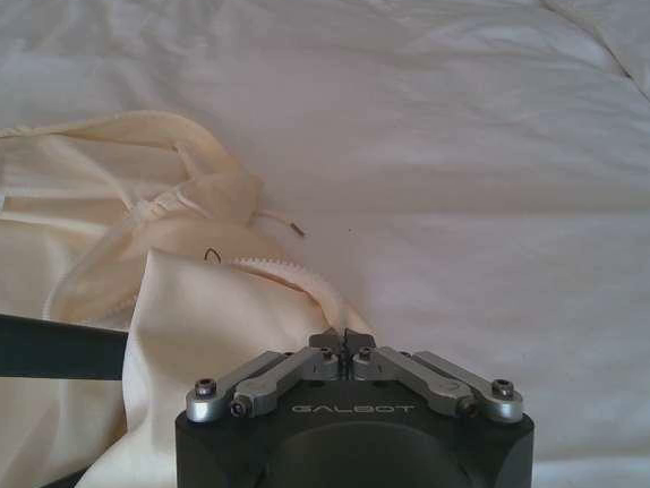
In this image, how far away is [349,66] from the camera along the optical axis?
1.732 feet

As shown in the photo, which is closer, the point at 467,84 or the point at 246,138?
the point at 246,138

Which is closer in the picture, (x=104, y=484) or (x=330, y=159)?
(x=104, y=484)

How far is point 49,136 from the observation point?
13.43 inches

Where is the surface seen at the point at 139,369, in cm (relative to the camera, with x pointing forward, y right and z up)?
(19.6, -8.2, -5.6)

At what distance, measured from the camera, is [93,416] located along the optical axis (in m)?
0.215

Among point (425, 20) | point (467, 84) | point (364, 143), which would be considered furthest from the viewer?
point (425, 20)

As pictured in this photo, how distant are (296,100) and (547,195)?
0.263 m

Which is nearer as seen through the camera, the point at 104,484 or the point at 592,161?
the point at 104,484

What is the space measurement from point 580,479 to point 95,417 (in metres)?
0.237

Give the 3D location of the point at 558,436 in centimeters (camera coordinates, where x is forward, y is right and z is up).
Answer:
(22.8, 11.9, -9.8)

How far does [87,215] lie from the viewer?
1.013ft

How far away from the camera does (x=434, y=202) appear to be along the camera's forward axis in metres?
0.357

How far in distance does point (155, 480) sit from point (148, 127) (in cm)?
29.8

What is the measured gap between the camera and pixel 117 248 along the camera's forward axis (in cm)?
27.7

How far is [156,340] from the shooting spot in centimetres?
20.4

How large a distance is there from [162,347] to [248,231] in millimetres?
110

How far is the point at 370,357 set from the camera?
0.163 meters

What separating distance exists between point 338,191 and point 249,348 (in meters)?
0.188

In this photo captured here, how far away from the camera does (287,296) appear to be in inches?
8.73

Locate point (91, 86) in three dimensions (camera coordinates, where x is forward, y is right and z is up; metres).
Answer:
(0.457, -0.246, 0.166)

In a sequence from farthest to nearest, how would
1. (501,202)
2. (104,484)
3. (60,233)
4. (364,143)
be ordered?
(364,143), (501,202), (60,233), (104,484)

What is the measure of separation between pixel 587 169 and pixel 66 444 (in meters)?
0.432
